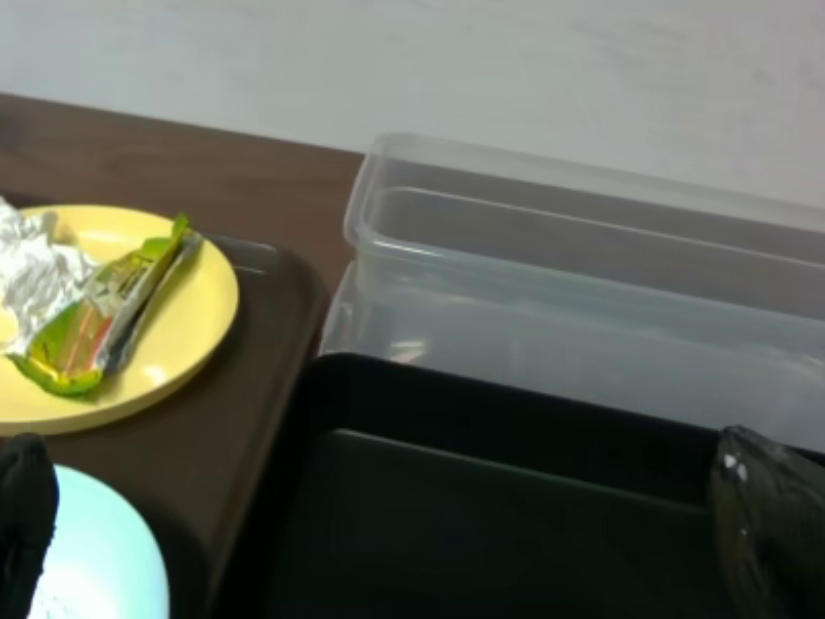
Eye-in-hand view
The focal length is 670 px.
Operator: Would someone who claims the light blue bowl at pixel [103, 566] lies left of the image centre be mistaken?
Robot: no
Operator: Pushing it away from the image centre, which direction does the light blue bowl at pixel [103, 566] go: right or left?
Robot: left
